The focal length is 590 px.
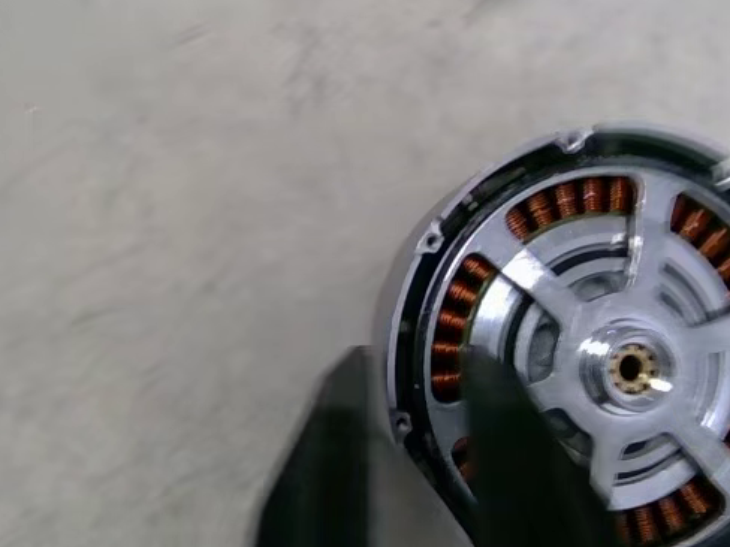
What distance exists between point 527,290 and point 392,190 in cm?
5.1

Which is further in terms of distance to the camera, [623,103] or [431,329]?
[623,103]

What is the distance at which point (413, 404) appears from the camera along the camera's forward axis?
0.104m

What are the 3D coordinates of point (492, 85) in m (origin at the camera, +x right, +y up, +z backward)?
(0.033, 0.048, -0.153)

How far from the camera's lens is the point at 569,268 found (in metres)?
0.106

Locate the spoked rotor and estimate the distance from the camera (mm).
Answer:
[638, 360], 104 mm

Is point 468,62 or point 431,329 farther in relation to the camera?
point 468,62

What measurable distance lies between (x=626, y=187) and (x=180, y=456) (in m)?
0.104

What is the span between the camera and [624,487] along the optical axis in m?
0.102

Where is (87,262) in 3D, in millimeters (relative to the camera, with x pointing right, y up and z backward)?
(-61, 2, -128)

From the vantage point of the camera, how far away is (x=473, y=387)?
0.087m

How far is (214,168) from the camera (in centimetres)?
13.6

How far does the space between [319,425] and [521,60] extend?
0.386 feet

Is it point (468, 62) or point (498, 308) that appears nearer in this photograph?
point (498, 308)

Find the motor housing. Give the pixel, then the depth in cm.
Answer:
(597,372), 10.2 cm

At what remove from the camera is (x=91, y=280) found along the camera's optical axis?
127 millimetres

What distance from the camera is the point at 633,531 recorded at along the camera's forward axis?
103 mm

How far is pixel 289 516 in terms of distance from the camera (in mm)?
67

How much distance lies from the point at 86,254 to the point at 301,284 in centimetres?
4.8
